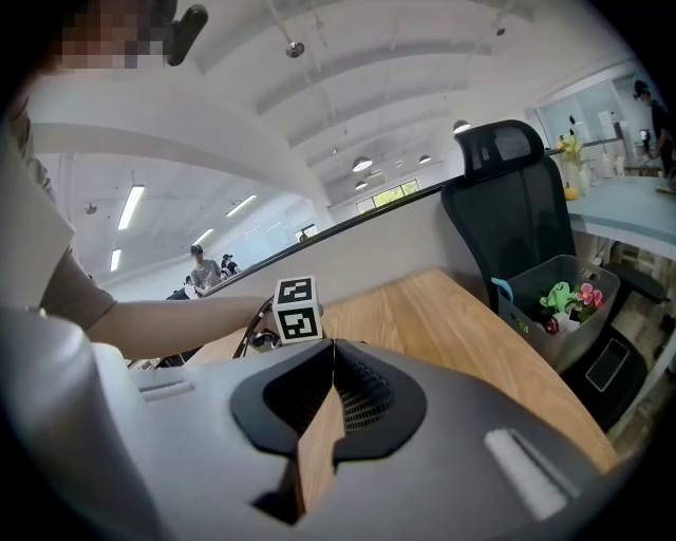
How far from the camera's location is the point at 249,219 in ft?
17.588

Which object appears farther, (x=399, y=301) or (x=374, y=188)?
(x=374, y=188)

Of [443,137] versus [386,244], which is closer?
[386,244]

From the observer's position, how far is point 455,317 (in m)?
0.280

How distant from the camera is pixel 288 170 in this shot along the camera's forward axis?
320.4 cm

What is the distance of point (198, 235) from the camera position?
213.41 inches

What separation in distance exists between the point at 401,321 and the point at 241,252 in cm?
669.2

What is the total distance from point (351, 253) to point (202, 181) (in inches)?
199.74

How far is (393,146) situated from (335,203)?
331.1 centimetres

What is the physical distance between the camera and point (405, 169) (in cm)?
560.2

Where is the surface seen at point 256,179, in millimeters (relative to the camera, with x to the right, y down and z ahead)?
(-1197, -1307, 2063)

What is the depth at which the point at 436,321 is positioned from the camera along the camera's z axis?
301 millimetres

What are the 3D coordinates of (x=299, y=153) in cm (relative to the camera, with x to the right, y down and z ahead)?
(-111.4, -341.3, 417.4)

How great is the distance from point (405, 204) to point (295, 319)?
505 millimetres

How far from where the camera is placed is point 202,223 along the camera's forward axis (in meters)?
5.297

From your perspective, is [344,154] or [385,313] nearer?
[385,313]

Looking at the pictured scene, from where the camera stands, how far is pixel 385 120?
3937 mm

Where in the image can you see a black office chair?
(507, 201)
